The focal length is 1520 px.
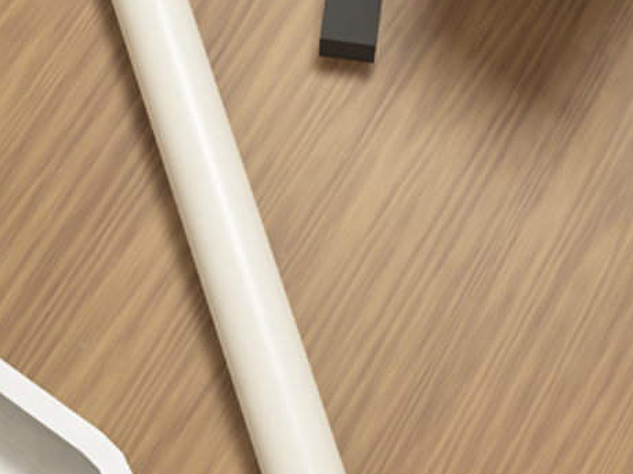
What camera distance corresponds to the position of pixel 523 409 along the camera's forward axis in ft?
1.64

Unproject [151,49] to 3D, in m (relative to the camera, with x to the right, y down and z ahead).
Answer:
(-0.055, -0.062, 0.511)

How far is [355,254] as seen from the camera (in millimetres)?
515

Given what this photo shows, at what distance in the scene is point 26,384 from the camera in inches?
18.33

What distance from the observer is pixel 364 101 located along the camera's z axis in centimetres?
53.3

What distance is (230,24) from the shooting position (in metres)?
0.54

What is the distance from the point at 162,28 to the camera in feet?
1.68

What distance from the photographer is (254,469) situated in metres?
0.49

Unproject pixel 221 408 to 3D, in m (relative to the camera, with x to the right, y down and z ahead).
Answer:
(-0.031, 0.056, 0.496)

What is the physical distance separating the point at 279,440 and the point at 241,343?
34 millimetres

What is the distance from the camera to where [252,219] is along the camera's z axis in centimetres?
49.5
